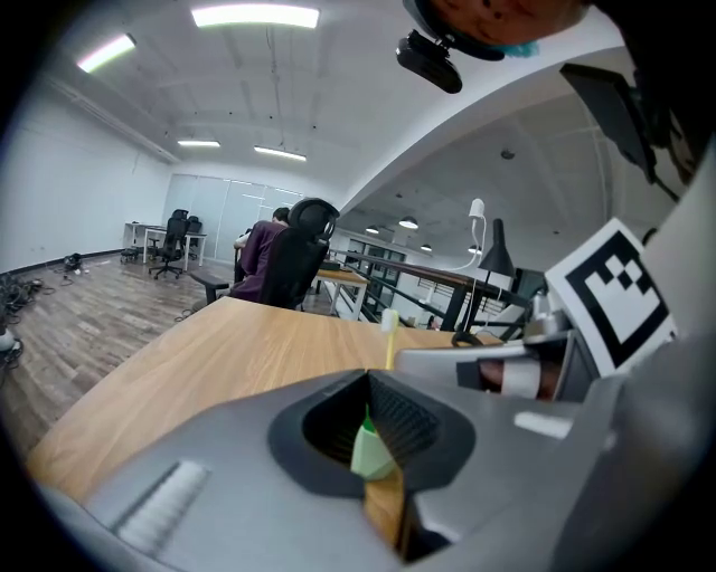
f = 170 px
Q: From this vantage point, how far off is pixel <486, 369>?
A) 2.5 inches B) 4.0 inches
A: B)
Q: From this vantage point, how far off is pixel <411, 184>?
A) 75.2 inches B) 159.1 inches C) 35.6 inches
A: B)
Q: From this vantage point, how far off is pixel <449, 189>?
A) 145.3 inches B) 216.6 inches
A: A)
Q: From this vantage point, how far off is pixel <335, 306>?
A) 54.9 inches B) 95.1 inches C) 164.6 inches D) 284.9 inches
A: B)
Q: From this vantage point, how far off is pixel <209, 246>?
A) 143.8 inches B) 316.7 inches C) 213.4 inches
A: A)
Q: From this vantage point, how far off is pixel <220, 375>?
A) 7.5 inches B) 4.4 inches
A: A)
